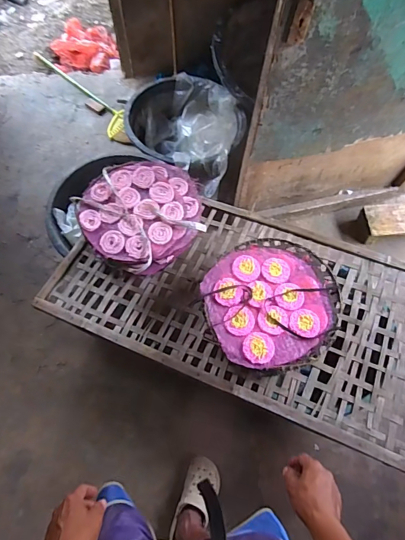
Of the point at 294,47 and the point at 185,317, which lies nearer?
the point at 294,47

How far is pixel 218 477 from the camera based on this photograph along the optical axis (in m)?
1.155

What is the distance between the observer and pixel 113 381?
51.04 inches

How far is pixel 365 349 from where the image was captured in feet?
3.519

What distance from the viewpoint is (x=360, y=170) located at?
53.82 inches

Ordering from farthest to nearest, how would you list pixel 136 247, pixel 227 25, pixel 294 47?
pixel 227 25 > pixel 136 247 > pixel 294 47

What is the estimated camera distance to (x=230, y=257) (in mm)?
1060

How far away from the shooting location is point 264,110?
910mm

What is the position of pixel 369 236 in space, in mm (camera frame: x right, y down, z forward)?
(664, -138, 1455)

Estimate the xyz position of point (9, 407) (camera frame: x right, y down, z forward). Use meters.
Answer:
(-0.636, 0.448, 1.257)

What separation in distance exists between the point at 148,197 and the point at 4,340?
2.412ft

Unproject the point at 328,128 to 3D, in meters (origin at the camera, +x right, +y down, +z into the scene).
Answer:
(0.366, -0.414, 1.036)

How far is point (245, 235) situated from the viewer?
1239 millimetres

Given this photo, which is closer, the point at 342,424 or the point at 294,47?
the point at 294,47

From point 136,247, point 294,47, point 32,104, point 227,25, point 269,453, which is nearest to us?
point 294,47

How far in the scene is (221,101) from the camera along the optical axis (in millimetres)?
1518

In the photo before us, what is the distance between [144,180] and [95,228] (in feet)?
0.737

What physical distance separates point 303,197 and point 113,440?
1.113 m

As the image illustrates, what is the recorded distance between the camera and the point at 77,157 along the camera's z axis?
1.633 meters

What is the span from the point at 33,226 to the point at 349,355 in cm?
125.5

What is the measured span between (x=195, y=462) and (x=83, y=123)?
4.848 ft

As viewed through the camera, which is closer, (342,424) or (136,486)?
(342,424)

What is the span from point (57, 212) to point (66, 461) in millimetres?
809
